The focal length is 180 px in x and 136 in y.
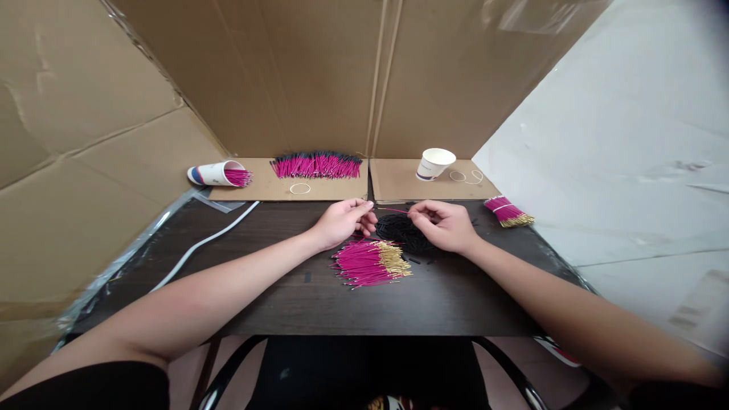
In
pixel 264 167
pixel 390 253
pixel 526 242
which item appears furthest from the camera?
pixel 264 167

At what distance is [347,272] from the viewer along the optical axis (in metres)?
0.301

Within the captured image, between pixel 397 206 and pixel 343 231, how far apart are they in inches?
7.36

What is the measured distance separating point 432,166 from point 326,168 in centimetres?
25.5

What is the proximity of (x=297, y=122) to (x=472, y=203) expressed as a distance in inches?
19.41

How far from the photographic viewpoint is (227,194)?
0.414m

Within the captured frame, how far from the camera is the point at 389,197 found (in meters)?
0.438

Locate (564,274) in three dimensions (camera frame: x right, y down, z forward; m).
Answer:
(0.387, 0.169, 0.337)

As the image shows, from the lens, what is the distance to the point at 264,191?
1.388 ft

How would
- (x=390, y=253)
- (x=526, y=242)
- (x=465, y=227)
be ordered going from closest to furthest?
(x=465, y=227) → (x=390, y=253) → (x=526, y=242)

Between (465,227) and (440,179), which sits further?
(440,179)

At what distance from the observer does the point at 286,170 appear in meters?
0.462

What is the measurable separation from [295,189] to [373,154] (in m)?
0.256

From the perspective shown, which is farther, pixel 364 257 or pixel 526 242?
pixel 526 242

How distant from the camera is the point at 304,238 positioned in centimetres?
29.3

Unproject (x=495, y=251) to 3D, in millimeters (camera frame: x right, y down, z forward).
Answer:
(208, 89, 273)

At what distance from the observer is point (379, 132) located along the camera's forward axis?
17.62 inches

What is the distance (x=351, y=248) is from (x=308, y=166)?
30.0 cm

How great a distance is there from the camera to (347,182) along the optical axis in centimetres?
45.4

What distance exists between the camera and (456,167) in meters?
0.523

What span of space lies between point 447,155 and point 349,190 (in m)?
0.248

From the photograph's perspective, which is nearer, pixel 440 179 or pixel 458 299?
pixel 458 299

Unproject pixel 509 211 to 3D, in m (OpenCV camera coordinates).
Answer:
(0.328, 0.015, 0.390)
